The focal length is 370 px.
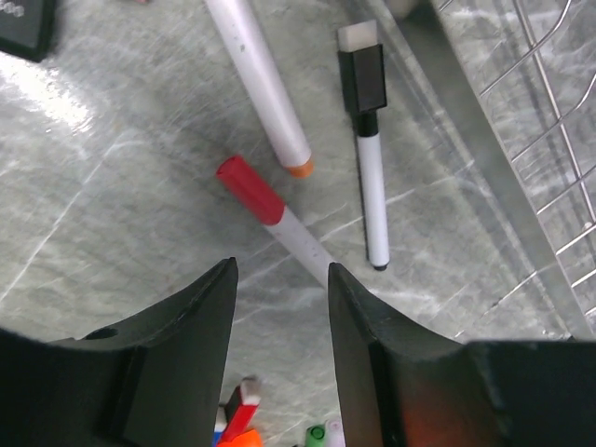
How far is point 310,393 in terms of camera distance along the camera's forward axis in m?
0.23

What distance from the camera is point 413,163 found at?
0.553ft

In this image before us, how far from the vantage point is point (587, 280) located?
0.26 metres

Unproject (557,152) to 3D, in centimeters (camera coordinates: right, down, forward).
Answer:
(13.8, -3.9, 19.1)

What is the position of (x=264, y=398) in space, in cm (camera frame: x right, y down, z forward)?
(-1.9, 10.2, 21.6)

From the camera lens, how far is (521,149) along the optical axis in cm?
18.3

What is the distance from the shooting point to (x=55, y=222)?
0.14 meters

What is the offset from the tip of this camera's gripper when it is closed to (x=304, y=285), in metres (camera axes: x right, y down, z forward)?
(0.010, 0.012, 0.035)

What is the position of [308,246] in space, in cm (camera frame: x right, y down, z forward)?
(0.5, 0.9, 16.8)

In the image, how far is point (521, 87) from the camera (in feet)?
0.54

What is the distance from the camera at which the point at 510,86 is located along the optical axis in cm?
16.4

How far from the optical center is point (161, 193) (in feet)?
0.46

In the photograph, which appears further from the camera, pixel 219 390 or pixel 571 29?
pixel 571 29

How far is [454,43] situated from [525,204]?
0.345 feet

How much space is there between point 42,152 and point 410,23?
5.52 inches

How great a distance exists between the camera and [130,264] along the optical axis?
0.15m

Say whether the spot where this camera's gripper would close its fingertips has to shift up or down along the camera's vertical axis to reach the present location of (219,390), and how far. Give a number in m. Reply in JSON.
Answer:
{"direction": "down", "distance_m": 0.037}

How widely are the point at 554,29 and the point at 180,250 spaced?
0.618ft

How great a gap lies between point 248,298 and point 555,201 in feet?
0.60

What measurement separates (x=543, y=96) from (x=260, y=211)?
0.478ft

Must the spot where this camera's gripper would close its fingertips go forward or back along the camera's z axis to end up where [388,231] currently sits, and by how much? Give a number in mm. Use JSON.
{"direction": "forward", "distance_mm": 34}

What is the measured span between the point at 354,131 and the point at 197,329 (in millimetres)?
101

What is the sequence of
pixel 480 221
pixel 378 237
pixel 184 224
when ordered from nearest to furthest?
pixel 184 224, pixel 378 237, pixel 480 221

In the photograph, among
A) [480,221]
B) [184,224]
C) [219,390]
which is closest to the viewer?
[219,390]

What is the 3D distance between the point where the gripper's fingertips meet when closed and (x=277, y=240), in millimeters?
21

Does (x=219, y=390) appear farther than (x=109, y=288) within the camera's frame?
No

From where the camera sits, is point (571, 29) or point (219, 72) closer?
point (219, 72)
